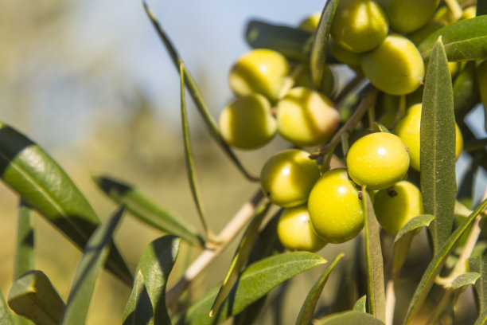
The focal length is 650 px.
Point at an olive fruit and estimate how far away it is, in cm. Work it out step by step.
Position in the image: (336, 207)
Endpoints: (331, 170), (340, 242)
Size in pixels = sqrt((340 - 331)^2 + (242 - 170)^2) = 73 px
Physical size ≈ 1.9 cm
Distance = focal length * physical size / size in pixels = 650 * 1.9 / 73 = 16.9 cm
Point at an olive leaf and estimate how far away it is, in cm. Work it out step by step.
Position in the image: (438, 147)
Endpoints: (437, 41), (438, 249)
Size in pixels = sqrt((438 - 437)^2 + (249 - 41)^2) = 208 px
Physical size ≈ 5.3 cm
Distance = focal length * physical size / size in pixels = 650 * 5.3 / 208 = 16.6 cm
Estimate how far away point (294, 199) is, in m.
0.19
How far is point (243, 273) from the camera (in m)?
0.19
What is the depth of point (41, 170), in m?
0.19
